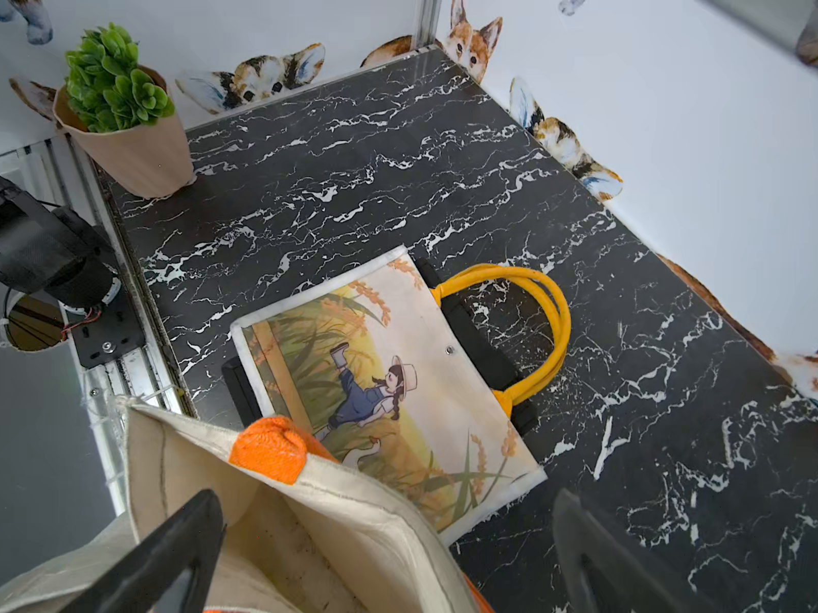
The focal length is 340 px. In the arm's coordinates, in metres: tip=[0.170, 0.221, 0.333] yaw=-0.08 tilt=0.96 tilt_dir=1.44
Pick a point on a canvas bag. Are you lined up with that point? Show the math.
Canvas bag: at (296, 569)
Spot straight below the gripper: (376, 507)
Offset right in the picture ≈ -0.068 m
Offset up in the picture ≈ -0.050 m
Picture right, in the arm's axes = (cos(yaw), sin(yaw)) = (cos(-0.08), sin(-0.08)) = (0.997, -0.080)
Picture up, in the arm's axes = (-sin(yaw), cos(yaw)) = (0.080, 0.997)
Move = offset right · picture right + offset up · picture up = -0.068 · (0.997, -0.080) + (-0.050) · (0.080, 0.997) = (-0.072, -0.044) m
New position = tip + move = (0.170, 0.221) + (-0.072, -0.044) = (0.098, 0.177) m
Length of the move = √((-0.072)² + (-0.044)²) = 0.084 m
Lined up (within 0.02 m)? 0.084 ≥ 0.02, so no
